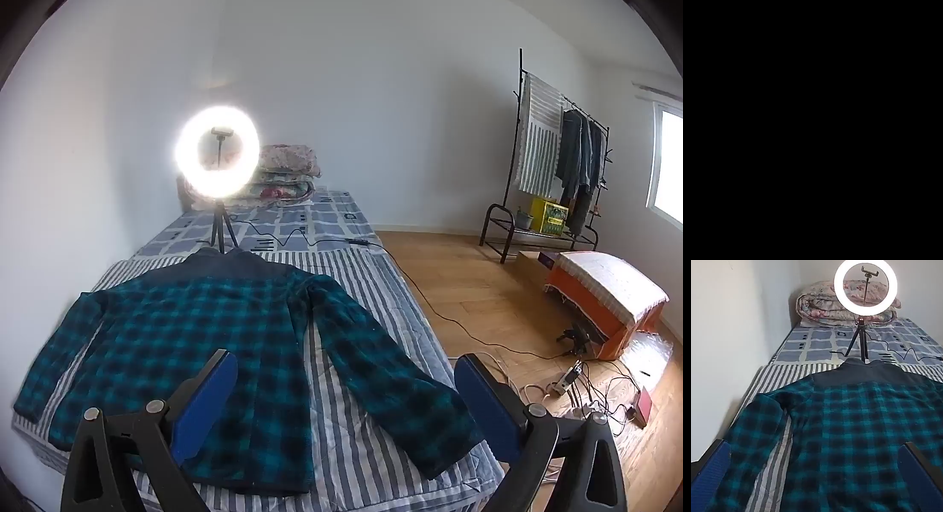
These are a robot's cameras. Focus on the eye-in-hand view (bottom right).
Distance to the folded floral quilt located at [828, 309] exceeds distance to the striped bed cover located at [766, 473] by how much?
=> ~94.7 cm
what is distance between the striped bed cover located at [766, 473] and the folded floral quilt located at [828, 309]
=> ~123.5 cm
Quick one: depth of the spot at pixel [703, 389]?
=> ~49.6 cm
